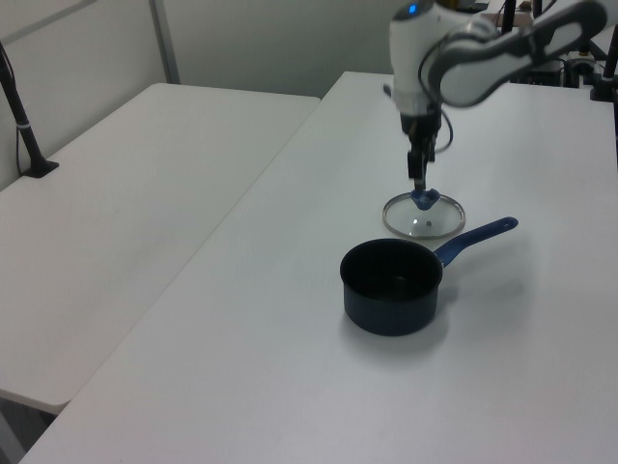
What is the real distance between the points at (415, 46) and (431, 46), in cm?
2.7
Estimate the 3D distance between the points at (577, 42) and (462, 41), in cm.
16.4
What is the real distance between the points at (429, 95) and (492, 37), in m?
0.14
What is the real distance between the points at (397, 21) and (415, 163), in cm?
26.1
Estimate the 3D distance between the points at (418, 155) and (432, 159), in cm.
14.3
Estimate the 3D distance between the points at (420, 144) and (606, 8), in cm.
37.8
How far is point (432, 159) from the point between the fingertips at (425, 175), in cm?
4.5
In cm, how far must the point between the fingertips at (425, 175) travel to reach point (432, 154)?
4.9
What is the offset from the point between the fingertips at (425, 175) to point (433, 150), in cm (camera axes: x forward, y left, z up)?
0.4, -1.7, 5.1
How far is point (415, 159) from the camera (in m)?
1.09
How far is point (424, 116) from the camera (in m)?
1.06
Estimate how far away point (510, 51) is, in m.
0.86
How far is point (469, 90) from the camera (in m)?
0.90
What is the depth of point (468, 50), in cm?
88.0
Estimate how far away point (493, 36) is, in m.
0.95
